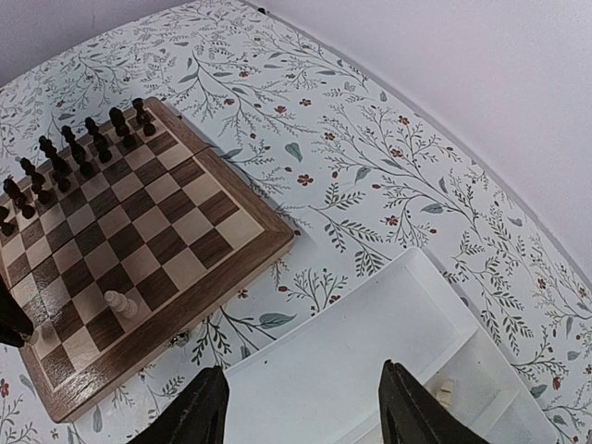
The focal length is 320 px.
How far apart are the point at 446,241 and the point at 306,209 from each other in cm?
16.2

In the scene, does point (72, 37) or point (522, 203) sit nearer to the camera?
point (522, 203)

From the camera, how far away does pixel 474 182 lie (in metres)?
0.382

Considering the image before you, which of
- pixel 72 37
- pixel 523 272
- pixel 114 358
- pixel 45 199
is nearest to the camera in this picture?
pixel 114 358

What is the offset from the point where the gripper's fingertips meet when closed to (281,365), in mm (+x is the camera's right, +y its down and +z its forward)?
(-15, 72, 156)

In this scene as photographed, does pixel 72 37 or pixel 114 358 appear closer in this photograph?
pixel 114 358

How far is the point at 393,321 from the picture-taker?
0.277 meters

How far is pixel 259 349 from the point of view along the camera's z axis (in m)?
0.254

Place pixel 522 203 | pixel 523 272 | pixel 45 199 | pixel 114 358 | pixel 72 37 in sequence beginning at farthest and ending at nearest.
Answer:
1. pixel 72 37
2. pixel 522 203
3. pixel 523 272
4. pixel 45 199
5. pixel 114 358

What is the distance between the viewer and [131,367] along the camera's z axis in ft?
0.704

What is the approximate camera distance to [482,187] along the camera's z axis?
0.380 metres

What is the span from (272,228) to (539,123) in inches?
14.61

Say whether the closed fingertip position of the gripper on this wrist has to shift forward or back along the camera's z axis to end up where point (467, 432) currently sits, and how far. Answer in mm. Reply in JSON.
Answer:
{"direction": "back", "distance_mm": 41}

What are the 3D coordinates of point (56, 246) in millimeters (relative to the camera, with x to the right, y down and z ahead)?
(-243, 27, 255)

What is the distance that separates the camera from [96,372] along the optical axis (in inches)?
8.07

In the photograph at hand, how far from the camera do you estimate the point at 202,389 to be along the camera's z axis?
78 mm

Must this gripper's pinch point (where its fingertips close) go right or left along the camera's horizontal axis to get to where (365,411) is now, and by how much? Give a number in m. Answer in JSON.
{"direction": "right", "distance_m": 0.057}

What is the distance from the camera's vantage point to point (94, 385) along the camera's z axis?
0.199 m

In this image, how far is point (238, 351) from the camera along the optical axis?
0.253m

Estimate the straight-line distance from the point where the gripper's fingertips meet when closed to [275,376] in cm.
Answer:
17.1

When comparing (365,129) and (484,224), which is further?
(365,129)

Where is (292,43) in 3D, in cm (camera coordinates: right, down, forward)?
(-0.9, -32.4, 52.1)

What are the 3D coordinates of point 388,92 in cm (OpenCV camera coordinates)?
(14.8, -20.6, 46.7)

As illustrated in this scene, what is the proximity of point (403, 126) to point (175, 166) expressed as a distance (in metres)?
0.313

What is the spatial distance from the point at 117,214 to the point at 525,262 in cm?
47.5

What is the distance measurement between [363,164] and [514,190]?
0.822ft

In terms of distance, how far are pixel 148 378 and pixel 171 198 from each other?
17.3 centimetres
